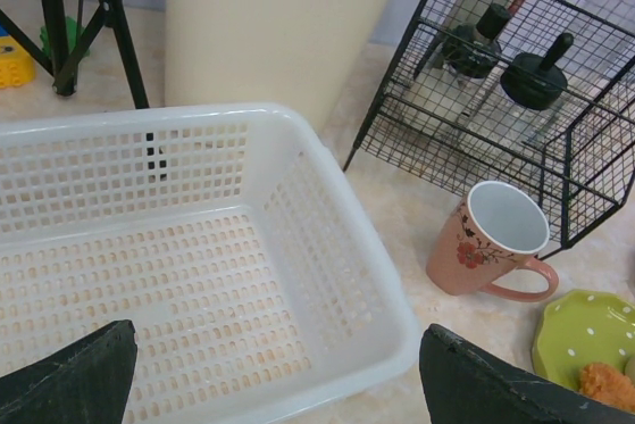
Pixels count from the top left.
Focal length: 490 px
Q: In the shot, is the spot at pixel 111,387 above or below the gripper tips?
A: below
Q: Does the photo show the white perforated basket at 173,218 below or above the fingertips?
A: above
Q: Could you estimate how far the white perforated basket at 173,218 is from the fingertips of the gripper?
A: 0.342 meters
